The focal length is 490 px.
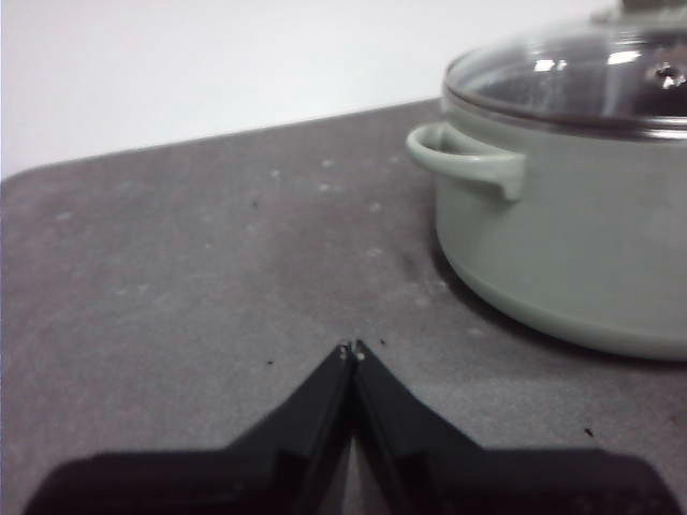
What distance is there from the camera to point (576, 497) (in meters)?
0.052

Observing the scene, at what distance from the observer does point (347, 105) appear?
78.3 cm

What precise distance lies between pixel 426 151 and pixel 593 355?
15.1 cm

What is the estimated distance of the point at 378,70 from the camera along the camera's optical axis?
76.3 cm

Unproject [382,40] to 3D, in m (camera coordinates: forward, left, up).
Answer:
(0.739, -0.047, 0.330)

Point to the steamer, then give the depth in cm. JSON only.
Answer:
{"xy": [569, 247], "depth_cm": 23.8}

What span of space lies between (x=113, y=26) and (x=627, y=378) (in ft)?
2.356

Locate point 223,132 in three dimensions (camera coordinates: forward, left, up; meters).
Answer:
(0.763, 0.199, 0.197)

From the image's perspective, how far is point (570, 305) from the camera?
0.827 ft

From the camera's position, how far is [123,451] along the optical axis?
259 millimetres

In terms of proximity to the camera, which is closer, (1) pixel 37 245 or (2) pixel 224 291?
(2) pixel 224 291

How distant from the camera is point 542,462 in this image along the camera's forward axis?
55mm

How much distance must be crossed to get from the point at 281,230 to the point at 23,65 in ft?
1.596

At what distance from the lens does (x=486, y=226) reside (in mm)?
268

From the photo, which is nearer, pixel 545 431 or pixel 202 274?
pixel 545 431

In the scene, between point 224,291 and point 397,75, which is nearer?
point 224,291

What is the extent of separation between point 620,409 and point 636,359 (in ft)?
0.128

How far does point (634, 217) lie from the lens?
0.706 ft
